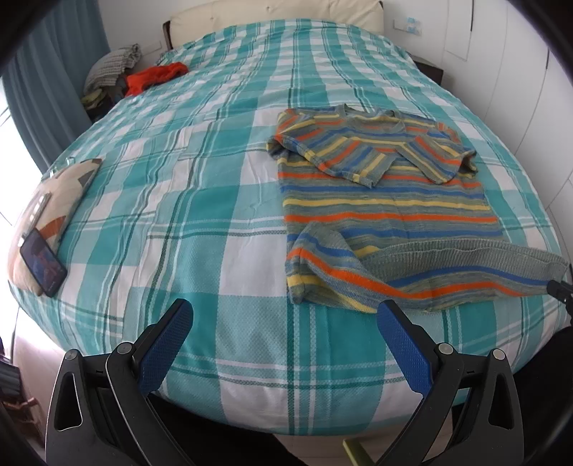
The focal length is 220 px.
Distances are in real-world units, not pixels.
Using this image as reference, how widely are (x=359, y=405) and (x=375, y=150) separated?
0.368m

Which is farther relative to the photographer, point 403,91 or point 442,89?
point 442,89

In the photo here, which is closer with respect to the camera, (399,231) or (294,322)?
(294,322)

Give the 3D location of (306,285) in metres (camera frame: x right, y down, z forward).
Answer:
(0.022, 0.044, 0.196)

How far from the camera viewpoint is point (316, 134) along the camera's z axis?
356 mm

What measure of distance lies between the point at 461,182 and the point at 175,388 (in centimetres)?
51.6

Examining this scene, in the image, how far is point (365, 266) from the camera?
21.5 cm

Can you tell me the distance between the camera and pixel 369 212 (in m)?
0.265

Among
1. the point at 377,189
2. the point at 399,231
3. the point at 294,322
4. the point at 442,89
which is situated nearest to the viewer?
the point at 294,322

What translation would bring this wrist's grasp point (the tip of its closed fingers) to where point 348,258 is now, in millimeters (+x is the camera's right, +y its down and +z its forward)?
(60, -16, 65)

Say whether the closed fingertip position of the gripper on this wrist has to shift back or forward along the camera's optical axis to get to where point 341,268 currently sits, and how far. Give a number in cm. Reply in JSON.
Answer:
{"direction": "forward", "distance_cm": 6.0}

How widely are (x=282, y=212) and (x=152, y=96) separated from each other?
967 millimetres

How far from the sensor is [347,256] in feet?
0.648

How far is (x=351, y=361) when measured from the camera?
181 mm

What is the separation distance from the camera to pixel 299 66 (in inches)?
27.60

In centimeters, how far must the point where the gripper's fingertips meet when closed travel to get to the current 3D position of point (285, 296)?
9.2

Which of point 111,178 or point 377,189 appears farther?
point 111,178

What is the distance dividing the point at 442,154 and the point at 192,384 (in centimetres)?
51.8

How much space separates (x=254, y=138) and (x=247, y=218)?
184 millimetres

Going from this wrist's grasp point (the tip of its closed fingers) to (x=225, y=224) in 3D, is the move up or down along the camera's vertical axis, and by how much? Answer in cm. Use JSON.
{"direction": "up", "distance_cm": 5.0}

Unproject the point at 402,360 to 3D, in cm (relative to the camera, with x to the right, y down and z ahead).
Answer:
(5.2, 5.3, 7.4)

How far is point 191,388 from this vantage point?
183mm

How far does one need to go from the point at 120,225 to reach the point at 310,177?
31.2cm

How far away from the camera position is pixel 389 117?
369 millimetres

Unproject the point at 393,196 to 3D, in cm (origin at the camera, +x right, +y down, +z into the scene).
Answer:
(15.3, -5.6, 27.6)

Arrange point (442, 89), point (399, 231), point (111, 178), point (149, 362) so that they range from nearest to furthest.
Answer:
point (149, 362), point (399, 231), point (111, 178), point (442, 89)

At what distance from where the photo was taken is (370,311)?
183 mm
